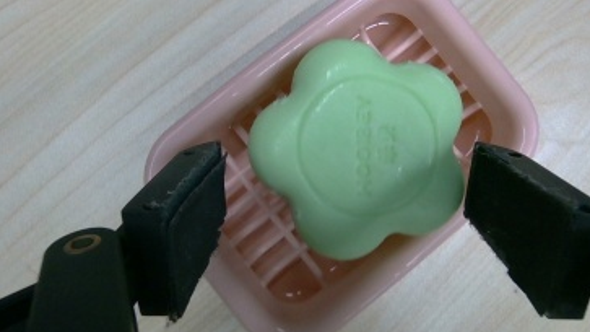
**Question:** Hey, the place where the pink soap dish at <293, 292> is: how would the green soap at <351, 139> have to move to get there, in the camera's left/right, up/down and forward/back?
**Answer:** 1.8 cm left, then 5.7 cm down, then 3.4 cm forward

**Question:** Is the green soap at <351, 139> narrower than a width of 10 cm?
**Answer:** yes

